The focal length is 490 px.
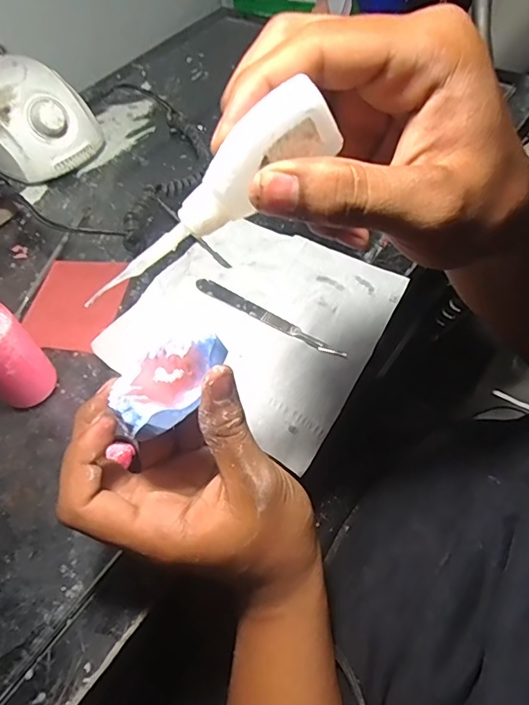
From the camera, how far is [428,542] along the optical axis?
0.28 meters

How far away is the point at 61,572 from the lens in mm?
288

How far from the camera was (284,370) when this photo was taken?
0.36 m

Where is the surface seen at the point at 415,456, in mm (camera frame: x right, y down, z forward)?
(110, 75, 355)

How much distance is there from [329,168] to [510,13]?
74.2 centimetres

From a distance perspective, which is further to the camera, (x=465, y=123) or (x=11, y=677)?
(x=11, y=677)

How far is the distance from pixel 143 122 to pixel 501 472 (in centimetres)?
51.4

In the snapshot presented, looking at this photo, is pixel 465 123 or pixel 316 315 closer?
pixel 465 123

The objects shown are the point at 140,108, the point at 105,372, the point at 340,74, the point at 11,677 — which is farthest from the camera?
the point at 140,108

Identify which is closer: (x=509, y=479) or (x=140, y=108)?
(x=509, y=479)

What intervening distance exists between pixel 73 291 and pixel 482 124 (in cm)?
33.9

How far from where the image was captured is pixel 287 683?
0.25 meters

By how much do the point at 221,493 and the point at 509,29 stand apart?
809 mm

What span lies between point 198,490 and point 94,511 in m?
0.06

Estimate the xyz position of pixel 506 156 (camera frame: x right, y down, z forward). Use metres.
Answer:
(0.089, -0.072, 0.180)

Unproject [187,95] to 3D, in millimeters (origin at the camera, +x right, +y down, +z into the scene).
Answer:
(-93, -311, 594)

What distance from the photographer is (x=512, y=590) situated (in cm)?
22.0

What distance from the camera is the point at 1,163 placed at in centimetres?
49.8

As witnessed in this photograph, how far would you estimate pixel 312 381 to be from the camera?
35.0 centimetres

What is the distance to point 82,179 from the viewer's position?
20.00 inches

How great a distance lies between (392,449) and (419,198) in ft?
0.83

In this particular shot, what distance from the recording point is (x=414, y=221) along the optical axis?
0.565 ft

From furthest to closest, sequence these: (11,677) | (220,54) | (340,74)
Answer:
(220,54)
(11,677)
(340,74)
